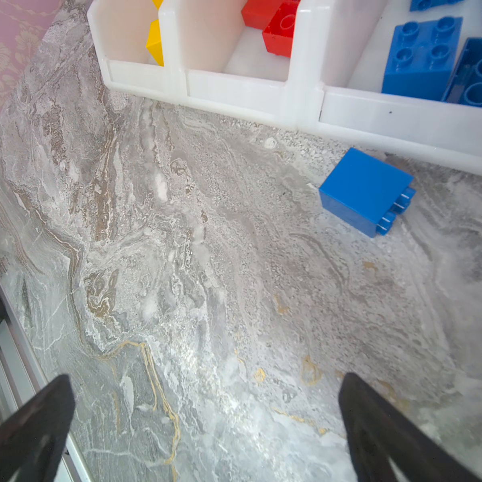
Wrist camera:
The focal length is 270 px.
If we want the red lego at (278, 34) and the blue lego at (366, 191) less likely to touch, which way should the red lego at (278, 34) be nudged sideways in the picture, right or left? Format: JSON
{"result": "left"}

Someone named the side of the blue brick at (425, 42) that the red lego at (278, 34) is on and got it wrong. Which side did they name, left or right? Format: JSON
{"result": "right"}

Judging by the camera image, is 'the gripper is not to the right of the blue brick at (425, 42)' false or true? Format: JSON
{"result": "true"}

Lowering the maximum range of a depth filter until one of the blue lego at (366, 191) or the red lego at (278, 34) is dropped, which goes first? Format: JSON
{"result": "the red lego"}

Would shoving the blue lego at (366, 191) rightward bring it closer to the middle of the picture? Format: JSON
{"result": "no"}

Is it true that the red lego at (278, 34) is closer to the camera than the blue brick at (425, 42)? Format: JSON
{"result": "no"}

